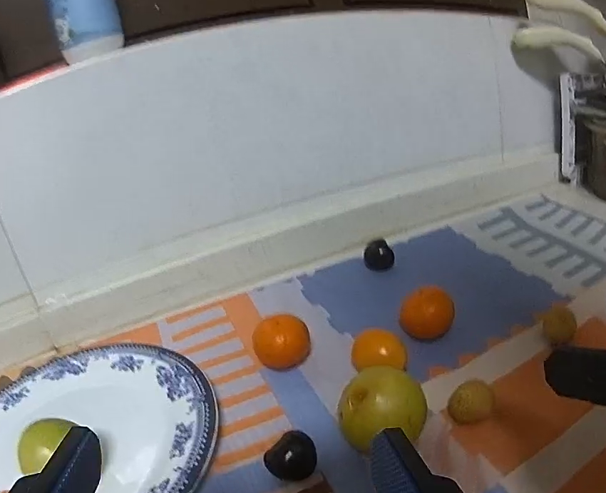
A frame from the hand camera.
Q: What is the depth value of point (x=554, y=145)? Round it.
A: about 59 centimeters
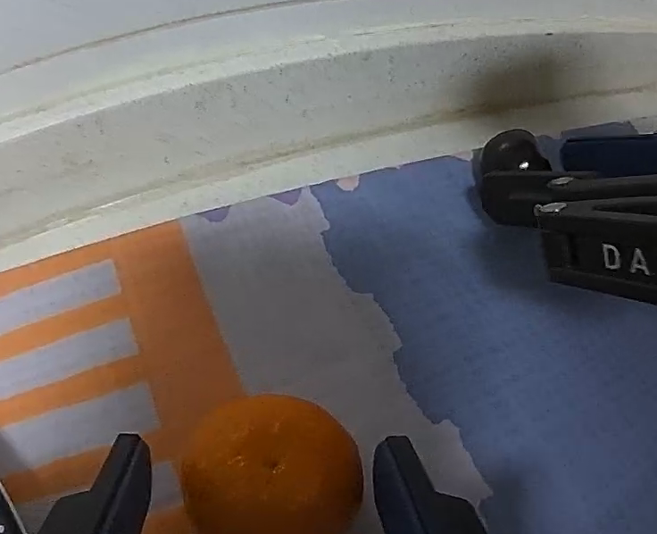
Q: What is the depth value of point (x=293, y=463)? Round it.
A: about 10 centimeters
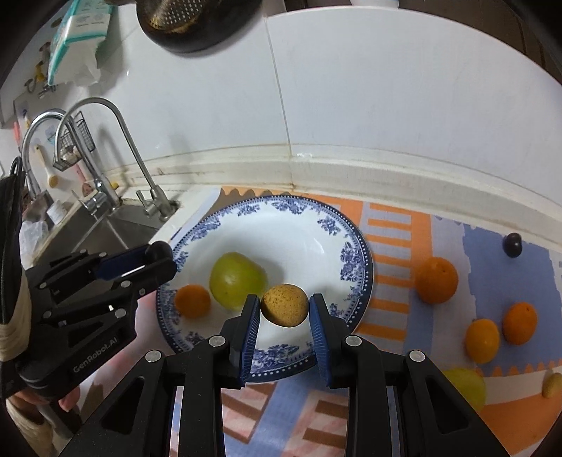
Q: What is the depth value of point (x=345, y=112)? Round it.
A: about 21 centimeters
